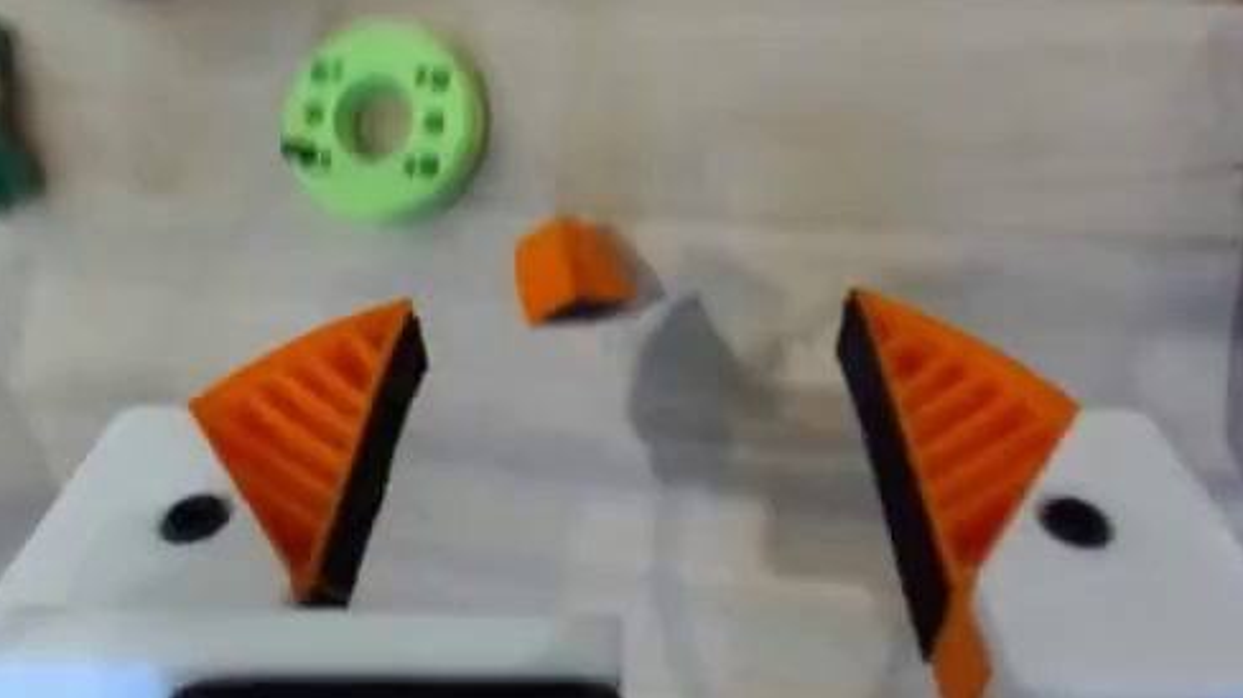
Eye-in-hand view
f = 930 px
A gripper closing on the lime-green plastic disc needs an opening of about 9cm.
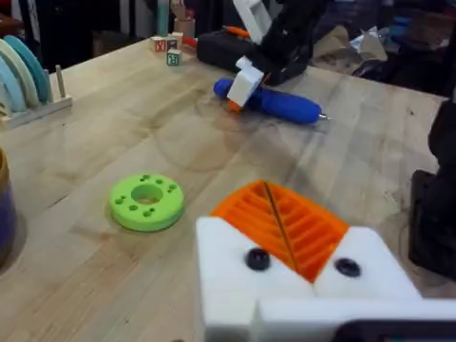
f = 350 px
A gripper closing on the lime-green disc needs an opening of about 9cm.
